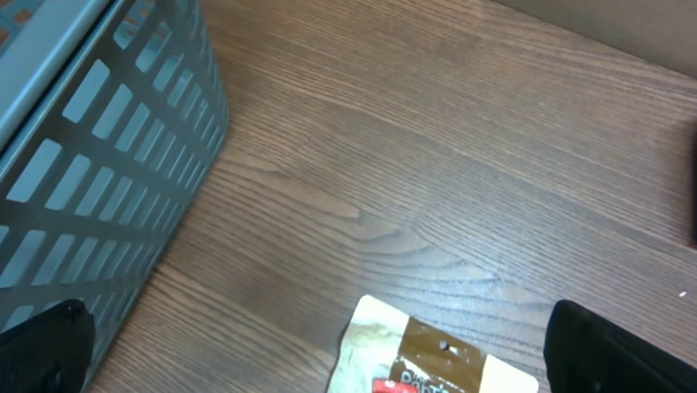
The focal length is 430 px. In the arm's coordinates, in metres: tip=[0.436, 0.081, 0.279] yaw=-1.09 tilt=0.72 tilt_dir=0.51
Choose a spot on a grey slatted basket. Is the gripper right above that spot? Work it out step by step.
Grey slatted basket: pixel (54, 182)
Spot straight below the gripper: (319, 300)
Error right in the image: about -0.109 m
Error up in the image: about 0.050 m
Image right, in the arm's axes = (cos(yaw), sin(yaw)) = (cos(-1.09), sin(-1.09)) = (0.462, -0.887)
Image up, in the arm's axes = (-sin(yaw), cos(yaw)) = (0.887, 0.462)
Move = error right * image right + error up * image up = -0.109 * (0.462, -0.887) + 0.050 * (0.887, 0.462) = (-0.006, 0.120) m
New position = tip + move = (0.436, 0.081) + (-0.006, 0.120) = (0.430, 0.201) m
Distance to move = sqrt((-0.006)^2 + 0.120^2) = 0.120 m
Lined up (within 0.02 m)? 0.120 >= 0.02, so no
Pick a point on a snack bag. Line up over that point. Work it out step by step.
Snack bag: pixel (398, 351)
Spot straight below the gripper: (319, 300)
Error right in the image: about 0.065 m
Error up in the image: about -0.040 m
Image right, in the arm's axes = (cos(yaw), sin(yaw)) = (cos(-1.09), sin(-1.09)) = (0.462, -0.887)
Image up, in the arm's axes = (-sin(yaw), cos(yaw)) = (0.887, 0.462)
Move = error right * image right + error up * image up = 0.065 * (0.462, -0.887) + (-0.040) * (0.887, 0.462) = (-0.005, -0.076) m
New position = tip + move = (0.436, 0.081) + (-0.005, -0.076) = (0.431, 0.005) m
Distance to move = sqrt((-0.005)^2 + (-0.076)^2) = 0.076 m
Lined up before the move (within 0.02 m)? 0.076 >= 0.02, so no
